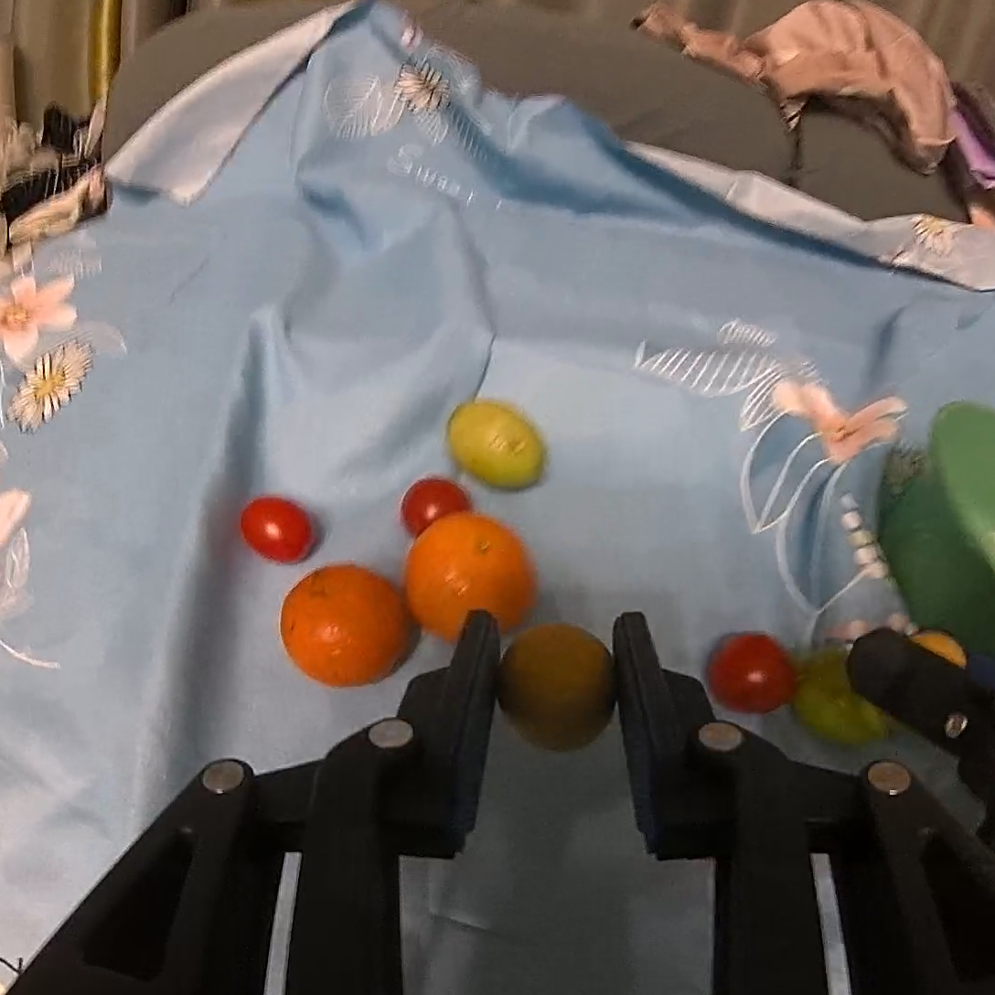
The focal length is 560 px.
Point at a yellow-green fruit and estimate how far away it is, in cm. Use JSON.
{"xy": [497, 445], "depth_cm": 23.0}
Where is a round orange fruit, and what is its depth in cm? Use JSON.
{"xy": [344, 623], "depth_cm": 15.7}
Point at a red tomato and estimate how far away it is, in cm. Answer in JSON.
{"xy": [751, 672], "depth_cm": 18.4}
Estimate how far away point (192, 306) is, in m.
0.286
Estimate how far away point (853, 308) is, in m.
0.470
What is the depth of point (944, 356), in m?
0.453
